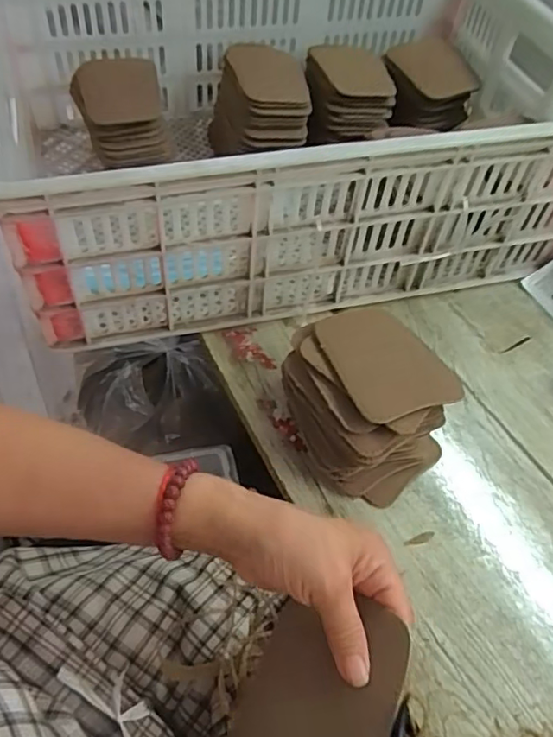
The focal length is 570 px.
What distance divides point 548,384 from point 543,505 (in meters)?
0.14

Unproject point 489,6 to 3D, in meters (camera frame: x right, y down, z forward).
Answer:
(0.264, -0.452, 0.753)

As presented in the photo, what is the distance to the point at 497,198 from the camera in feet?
1.88

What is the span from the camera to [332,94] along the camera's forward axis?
0.72 m

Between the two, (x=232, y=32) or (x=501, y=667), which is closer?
(x=501, y=667)

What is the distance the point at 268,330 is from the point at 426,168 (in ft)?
0.69

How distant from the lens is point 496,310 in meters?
0.64

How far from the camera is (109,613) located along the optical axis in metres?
0.43

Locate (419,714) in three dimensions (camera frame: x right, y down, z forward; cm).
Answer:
(9.4, 23.1, 37.5)

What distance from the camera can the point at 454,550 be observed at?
17.98 inches

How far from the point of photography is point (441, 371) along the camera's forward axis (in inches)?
17.72

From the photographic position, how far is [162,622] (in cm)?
42.6

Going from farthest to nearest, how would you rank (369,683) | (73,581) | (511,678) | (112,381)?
(112,381)
(73,581)
(511,678)
(369,683)

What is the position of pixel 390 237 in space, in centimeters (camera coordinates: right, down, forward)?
(11.0, -12.7, 57.2)

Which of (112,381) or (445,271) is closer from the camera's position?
(445,271)

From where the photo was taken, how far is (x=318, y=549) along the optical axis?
0.30 metres

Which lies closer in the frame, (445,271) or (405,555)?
(405,555)

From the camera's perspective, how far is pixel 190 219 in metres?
0.47

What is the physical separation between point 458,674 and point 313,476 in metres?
0.18

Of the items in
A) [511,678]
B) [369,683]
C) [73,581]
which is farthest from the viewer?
[73,581]

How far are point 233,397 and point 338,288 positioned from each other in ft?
0.55

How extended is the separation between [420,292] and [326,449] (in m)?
0.27

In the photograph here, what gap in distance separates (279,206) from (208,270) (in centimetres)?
8.7
